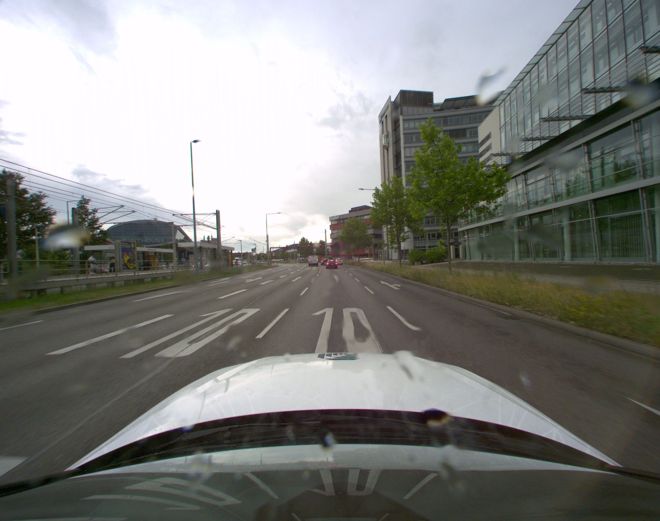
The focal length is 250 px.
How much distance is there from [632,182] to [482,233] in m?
15.2

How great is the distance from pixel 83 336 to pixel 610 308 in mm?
10996

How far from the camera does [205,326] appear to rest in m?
6.04

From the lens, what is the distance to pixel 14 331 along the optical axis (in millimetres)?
5944

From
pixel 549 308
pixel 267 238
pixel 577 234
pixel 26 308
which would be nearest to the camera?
pixel 549 308

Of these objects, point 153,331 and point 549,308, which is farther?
point 549,308

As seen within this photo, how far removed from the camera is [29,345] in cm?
480

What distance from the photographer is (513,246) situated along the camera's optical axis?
2322cm

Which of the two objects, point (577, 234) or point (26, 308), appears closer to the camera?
point (26, 308)

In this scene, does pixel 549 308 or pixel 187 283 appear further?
pixel 187 283

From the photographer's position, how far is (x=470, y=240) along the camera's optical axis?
31.7 meters

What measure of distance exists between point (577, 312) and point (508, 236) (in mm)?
21263

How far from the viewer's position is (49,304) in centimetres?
892

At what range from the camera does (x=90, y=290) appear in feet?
39.5

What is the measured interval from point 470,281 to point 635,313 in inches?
248

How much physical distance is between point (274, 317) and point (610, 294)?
8656 mm

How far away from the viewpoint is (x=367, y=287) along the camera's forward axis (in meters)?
13.6

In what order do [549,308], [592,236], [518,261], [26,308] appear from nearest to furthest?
[549,308] < [26,308] < [592,236] < [518,261]

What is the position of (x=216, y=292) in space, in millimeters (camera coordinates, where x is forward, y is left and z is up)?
(12642, 6066, -1702)

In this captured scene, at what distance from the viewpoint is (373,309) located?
7.64 metres

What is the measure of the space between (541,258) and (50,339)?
28258 mm

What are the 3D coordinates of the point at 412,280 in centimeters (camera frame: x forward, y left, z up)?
(1603, -502, -139)

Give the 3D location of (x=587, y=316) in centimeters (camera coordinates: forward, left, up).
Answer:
(507, -520, -117)
